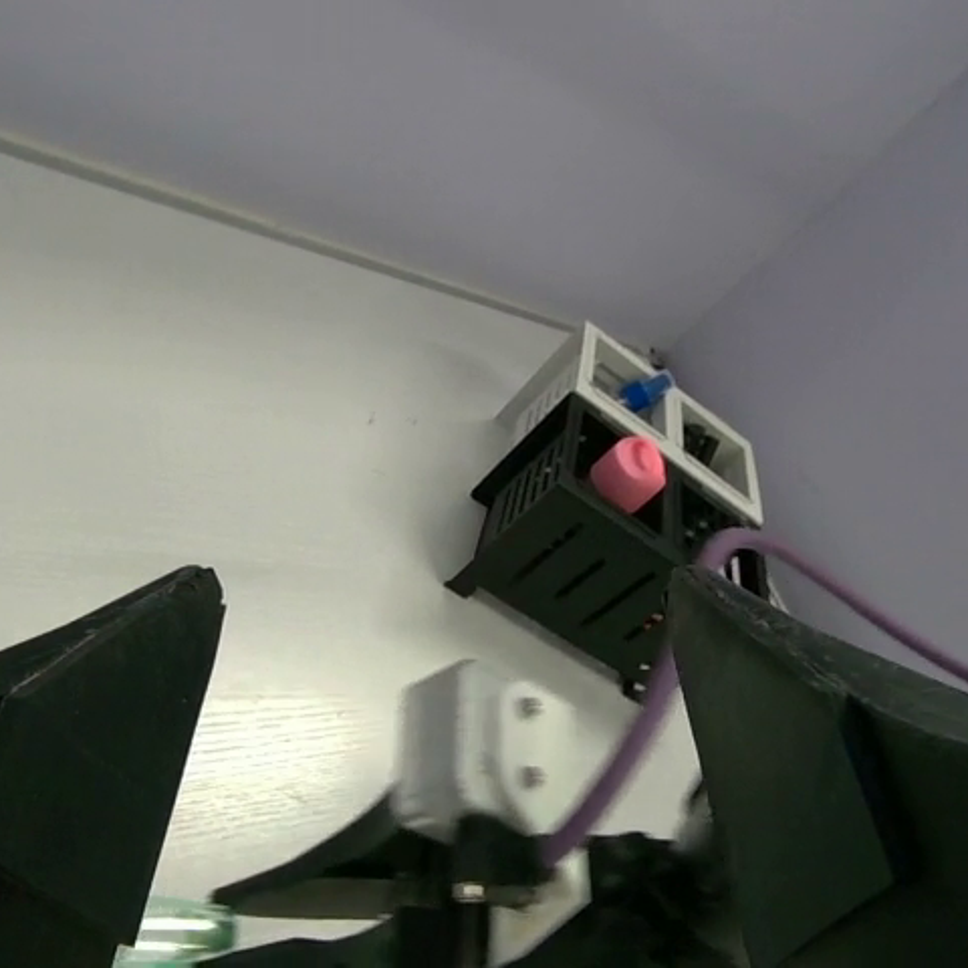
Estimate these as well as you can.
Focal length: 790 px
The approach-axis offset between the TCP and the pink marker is 0.248 m.
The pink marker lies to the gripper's right.
